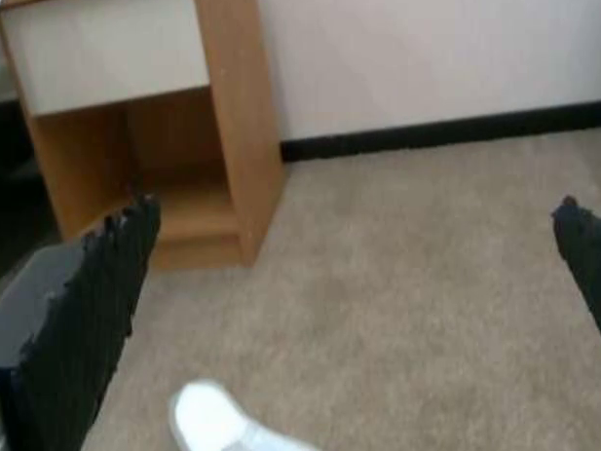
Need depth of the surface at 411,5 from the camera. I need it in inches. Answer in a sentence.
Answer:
The surface at 411,5 is at a depth of 43.2 inches.
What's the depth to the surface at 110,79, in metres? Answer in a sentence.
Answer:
From where the picture was taken, the surface at 110,79 is about 0.859 metres away.
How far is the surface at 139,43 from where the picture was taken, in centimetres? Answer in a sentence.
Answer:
The range from the camera to the surface at 139,43 is 82.6 centimetres.
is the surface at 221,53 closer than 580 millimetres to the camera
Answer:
no
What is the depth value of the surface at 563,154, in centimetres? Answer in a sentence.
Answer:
The surface at 563,154 appears at a camera distance of 104.2 centimetres.
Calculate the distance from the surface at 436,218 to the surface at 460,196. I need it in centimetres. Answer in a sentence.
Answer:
A straight line from the surface at 436,218 to the surface at 460,196 would be 8.6 centimetres long.
